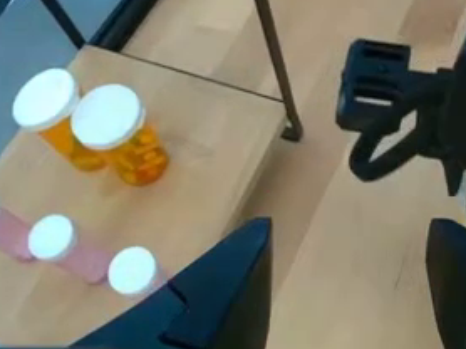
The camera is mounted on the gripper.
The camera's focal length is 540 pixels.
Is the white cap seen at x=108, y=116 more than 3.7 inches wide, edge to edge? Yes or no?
No
